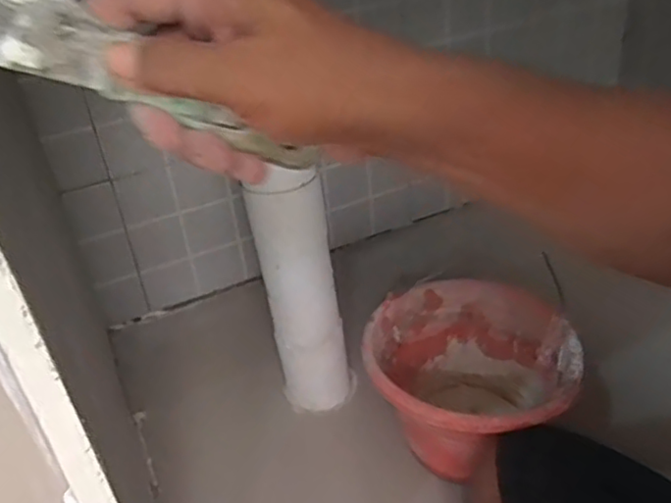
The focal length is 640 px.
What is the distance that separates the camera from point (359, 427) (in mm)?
874

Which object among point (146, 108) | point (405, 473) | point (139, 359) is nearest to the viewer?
point (146, 108)

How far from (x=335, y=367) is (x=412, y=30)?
55.4 cm

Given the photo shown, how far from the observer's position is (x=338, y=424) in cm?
88.5

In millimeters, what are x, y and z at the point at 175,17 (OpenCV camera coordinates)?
(-70, -103, 277)

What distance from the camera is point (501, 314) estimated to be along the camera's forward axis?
2.756 ft

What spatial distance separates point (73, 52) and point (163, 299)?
33.12 inches

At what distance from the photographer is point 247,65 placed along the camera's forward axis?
0.256 m

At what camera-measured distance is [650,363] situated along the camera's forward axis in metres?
0.888

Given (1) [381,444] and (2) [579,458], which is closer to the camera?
(2) [579,458]

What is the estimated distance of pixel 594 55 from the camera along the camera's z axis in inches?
48.48

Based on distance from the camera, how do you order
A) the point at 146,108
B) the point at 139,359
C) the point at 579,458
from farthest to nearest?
1. the point at 139,359
2. the point at 579,458
3. the point at 146,108

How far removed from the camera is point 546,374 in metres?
0.812

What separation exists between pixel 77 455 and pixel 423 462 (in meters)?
0.499

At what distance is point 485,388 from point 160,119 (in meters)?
0.701

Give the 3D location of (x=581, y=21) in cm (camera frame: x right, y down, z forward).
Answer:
(46.1, -43.4, 118.0)

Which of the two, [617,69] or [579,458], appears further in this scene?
[617,69]

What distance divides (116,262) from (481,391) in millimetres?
582

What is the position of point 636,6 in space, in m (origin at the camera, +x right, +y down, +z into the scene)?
(0.575, -0.470, 1.200)

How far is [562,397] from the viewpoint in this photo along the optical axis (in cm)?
67.5

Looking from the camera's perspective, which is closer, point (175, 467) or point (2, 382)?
point (2, 382)

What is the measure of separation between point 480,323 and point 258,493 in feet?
1.171

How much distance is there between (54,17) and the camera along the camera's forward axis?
0.904 ft
